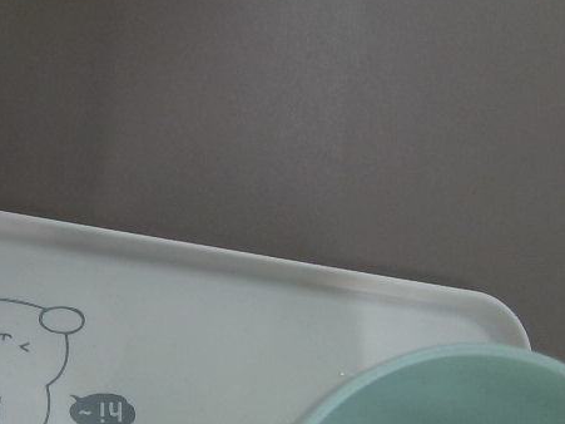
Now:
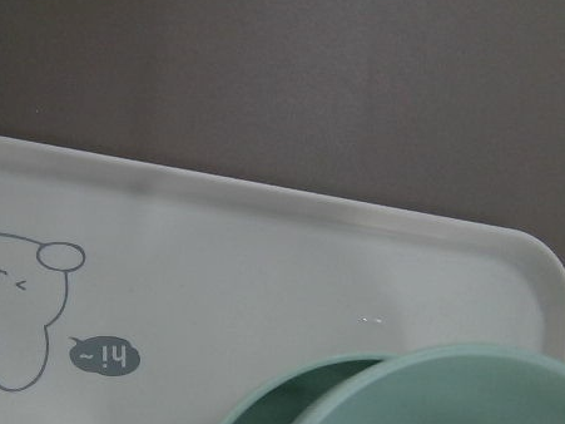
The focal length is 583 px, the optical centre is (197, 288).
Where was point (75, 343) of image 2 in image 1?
[75, 400]
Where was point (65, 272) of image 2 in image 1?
[66, 335]
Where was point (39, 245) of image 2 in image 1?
[41, 309]
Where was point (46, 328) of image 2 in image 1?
[48, 386]
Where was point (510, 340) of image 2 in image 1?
hidden
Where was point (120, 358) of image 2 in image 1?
[117, 413]
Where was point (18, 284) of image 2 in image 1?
[21, 346]
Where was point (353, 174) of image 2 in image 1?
[331, 241]
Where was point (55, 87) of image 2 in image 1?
[57, 162]
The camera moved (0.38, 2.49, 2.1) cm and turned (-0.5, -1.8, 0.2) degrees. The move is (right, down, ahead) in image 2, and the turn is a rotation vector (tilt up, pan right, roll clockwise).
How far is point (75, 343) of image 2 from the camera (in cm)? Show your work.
Same point in image 1: (75, 400)
Lens distortion: small
Without the rotation = (75, 400) rotated by (0.5, 1.8, -0.2) degrees = (95, 394)
Disparity in y = 394 − 343 = 51 px
Pixels from centre = 394 − 288 = 106 px
Depth = (focal length × move down − pixels from centre × move ahead) ÷ disparity = (583 × 2.49 − 106 × 2.1) ÷ 51 = (1451.67 − 222.6) ÷ 51 = 1229.07 ÷ 51 = 24.1 cm
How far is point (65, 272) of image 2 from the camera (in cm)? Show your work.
Same point in image 1: (66, 335)
Lens distortion: small
Without the rotation = (66, 335) rotated by (0.5, 1.8, -0.2) degrees = (85, 330)
Disparity in y = 330 − 272 = 58 px
Pixels from centre = 330 − 288 = 42 px
Depth = (focal length × move down − pixels from centre × move ahead) ÷ disparity = (583 × 2.49 − 42 × 2.1) ÷ 58 = (1451.67 − 88.2) ÷ 58 = 1363.47 ÷ 58 = 23.5 cm
